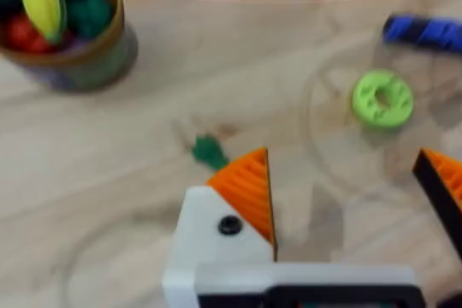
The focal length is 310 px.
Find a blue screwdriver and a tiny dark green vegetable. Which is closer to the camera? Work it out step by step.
Blue screwdriver: at (444, 34), depth ≈ 48.2 cm
Tiny dark green vegetable: at (209, 153), depth ≈ 38.5 cm
Comparison: 38.5 < 48.2
Closer: tiny dark green vegetable
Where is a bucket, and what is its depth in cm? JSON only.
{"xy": [76, 51], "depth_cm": 30.6}
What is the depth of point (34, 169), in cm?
36.1
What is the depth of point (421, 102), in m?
0.497
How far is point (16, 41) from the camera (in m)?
0.341
